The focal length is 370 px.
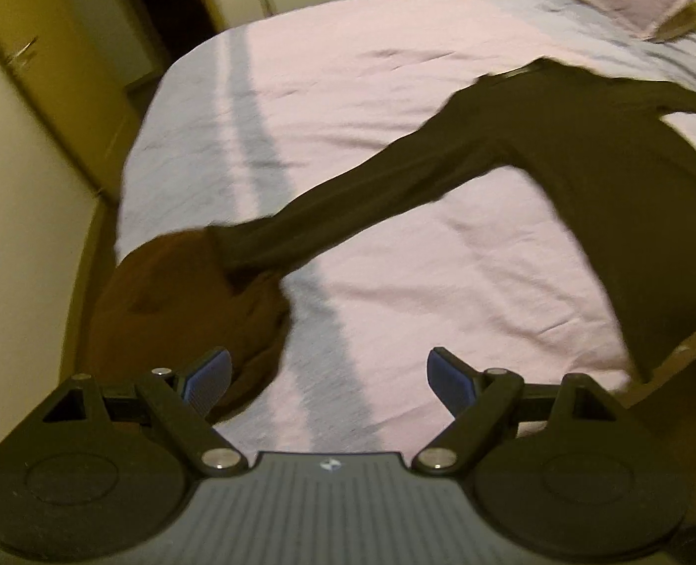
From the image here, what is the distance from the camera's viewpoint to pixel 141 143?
74.6cm

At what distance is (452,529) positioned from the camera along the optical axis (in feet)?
0.143

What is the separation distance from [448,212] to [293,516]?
45.6 centimetres

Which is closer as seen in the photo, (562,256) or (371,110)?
(562,256)

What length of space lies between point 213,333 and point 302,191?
254 millimetres

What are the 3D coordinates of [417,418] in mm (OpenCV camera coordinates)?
(69, 132, 337)

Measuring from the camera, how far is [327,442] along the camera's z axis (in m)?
0.344

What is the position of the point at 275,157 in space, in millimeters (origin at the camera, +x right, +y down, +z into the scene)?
(-123, -215, 597)

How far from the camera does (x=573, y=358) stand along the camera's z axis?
33.2 cm

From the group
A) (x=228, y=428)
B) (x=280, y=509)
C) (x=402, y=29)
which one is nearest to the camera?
(x=280, y=509)

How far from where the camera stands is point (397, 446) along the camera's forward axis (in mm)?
327

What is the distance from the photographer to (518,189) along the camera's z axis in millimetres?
458

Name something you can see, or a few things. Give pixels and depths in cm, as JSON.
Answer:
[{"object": "brown garment", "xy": [173, 303], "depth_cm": 43.5}, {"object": "bed", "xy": [337, 94], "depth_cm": 66.5}]

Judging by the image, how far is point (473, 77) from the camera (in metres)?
0.622

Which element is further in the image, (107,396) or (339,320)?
(339,320)

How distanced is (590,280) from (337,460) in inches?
16.68

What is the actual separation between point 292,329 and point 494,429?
14.30 inches

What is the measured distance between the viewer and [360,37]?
0.768 m
